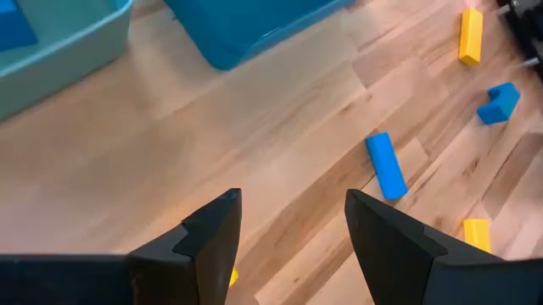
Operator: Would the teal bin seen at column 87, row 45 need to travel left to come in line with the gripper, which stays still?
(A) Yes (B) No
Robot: (B)
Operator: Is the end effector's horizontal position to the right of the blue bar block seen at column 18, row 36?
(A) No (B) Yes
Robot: (B)
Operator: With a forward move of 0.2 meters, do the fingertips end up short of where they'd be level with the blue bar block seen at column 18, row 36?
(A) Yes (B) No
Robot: (B)
